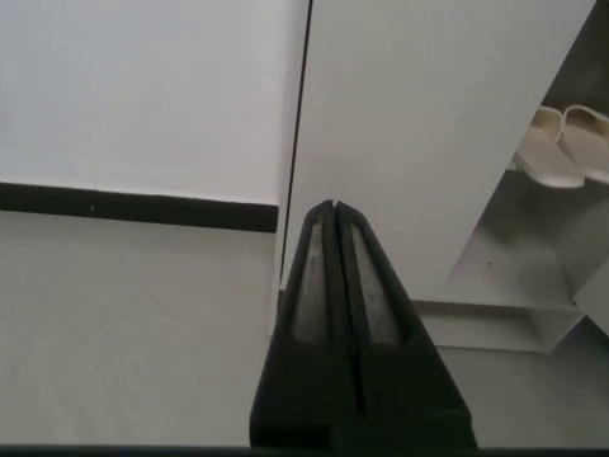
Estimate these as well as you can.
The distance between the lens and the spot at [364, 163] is 37.9 cm.
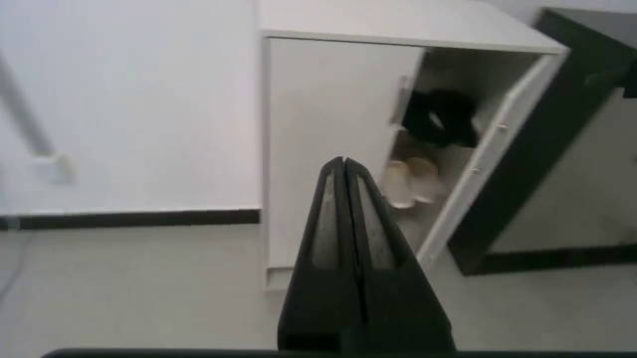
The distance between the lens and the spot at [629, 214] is 82.8 cm.
